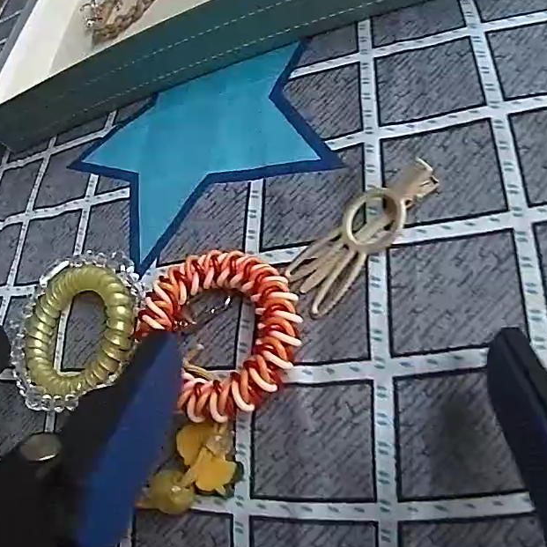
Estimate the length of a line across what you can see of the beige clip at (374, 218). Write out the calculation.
Physical size ≈ 5.4 cm
Opposite edges: (303, 294), (427, 163)
Size in pixels = √((427 - 303)² + (294 - 163)²) = 180 px
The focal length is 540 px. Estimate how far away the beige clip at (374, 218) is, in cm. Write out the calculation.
Distance from the camera = focal length × physical size / size in pixels = 540 × 5.4 / 180 = 16.2 cm
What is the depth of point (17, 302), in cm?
20.9
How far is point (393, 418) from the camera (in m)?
0.133
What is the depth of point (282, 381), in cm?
14.8
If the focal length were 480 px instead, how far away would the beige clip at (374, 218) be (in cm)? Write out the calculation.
Distance from the camera = focal length × physical size / size in pixels = 480 × 5.4 / 180 = 14.4 cm
